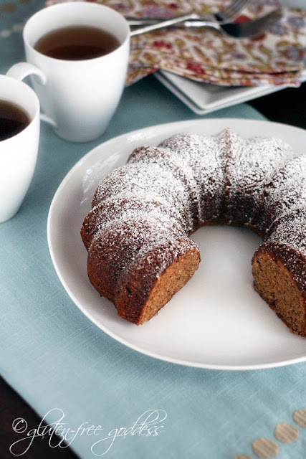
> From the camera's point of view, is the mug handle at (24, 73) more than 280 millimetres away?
Yes
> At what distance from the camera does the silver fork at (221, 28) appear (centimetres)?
The silver fork at (221, 28) sits about 74.7 centimetres away.
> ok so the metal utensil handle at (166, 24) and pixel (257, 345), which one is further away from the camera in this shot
The metal utensil handle at (166, 24) is the more distant one.
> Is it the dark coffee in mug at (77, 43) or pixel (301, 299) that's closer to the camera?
Pixel (301, 299).
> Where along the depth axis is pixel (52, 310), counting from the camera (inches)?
Around 21.9 inches.
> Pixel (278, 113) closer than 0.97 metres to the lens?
Yes
